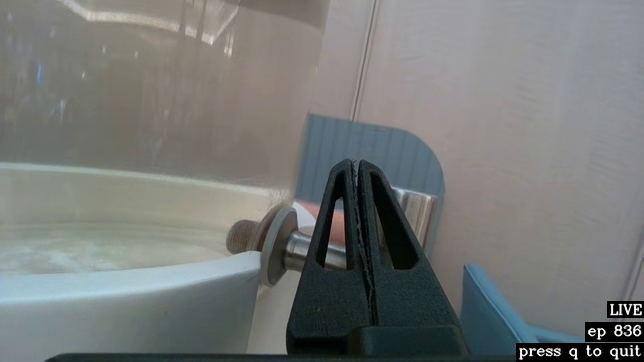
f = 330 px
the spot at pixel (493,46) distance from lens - 103.7 centimetres
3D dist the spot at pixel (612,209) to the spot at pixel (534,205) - 20.3 centimetres
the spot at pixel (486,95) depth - 105.1 centimetres
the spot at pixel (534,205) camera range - 103.0 centimetres
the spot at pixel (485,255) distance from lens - 108.3 centimetres
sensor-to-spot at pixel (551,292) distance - 103.1 centimetres
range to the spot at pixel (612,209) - 97.0 centimetres
